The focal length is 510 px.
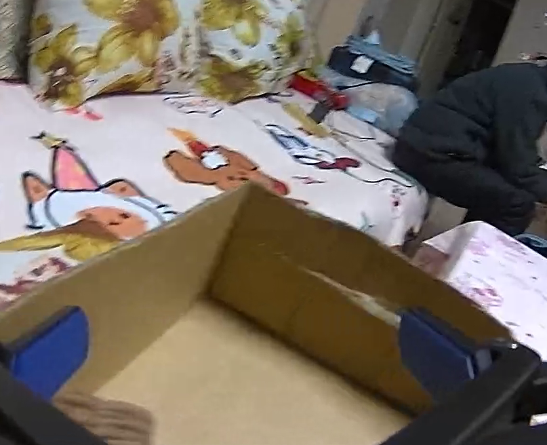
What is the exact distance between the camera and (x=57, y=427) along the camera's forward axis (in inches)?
2.62

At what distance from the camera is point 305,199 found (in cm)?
84.9

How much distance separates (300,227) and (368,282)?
50 mm

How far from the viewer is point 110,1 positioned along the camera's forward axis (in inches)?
28.86

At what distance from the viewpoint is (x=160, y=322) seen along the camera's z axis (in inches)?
10.60

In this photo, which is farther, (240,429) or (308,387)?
(308,387)

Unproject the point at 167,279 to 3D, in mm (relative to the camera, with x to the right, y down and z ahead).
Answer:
(-52, 29, 247)

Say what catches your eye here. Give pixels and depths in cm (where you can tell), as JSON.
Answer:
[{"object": "person", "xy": [492, 140], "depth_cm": 124.4}, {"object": "open cardboard box", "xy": [302, 280], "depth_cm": 29.3}, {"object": "brown fuzzy roll", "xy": [113, 417]}]

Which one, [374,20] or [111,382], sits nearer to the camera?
[111,382]

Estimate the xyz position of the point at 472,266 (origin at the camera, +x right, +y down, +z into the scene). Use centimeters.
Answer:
(26.5, 6.1, 63.9)

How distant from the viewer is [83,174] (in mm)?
608

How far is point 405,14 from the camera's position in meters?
3.38

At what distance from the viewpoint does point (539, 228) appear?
9.936 feet

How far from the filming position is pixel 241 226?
297 millimetres

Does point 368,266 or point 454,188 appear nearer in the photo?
point 368,266

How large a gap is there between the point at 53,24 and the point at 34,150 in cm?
26.2

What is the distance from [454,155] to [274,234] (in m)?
1.09

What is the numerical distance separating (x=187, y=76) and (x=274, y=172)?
0.953 ft
